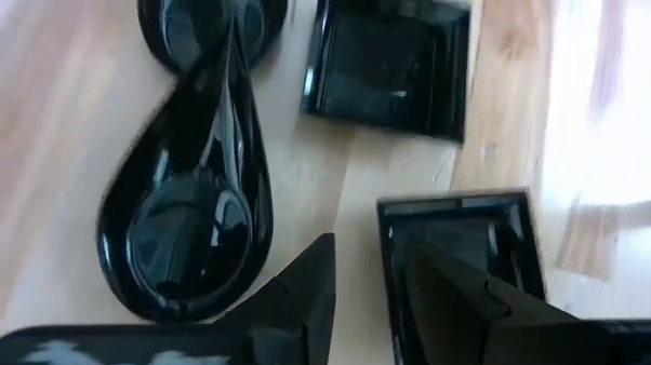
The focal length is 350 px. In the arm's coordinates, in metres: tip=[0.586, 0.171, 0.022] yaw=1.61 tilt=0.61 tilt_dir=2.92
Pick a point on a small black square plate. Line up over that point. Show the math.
Small black square plate: pixel (385, 75)
Where the gripper would land: (362, 256)
Offset right in the image: about 0.007 m
Offset up in the image: about 0.070 m
Image right, in the arm's axes = (cos(yaw), sin(yaw)) = (cos(1.61), sin(1.61)) = (-0.039, 0.999)
Image up, in the arm's axes = (-sin(yaw), cos(yaw)) = (-0.999, -0.039)
Move = offset right * image right + offset up * image up = 0.007 * (-0.039, 0.999) + 0.070 * (-0.999, -0.039) = (-0.070, 0.004) m
Target = tip + move = (0.586, 0.171) + (-0.070, 0.004) = (0.516, 0.175) m
Length of the move = sqrt((-0.070)^2 + 0.004^2) = 0.070 m
Already lined up (within 0.02 m)? 0.070 >= 0.02, so no
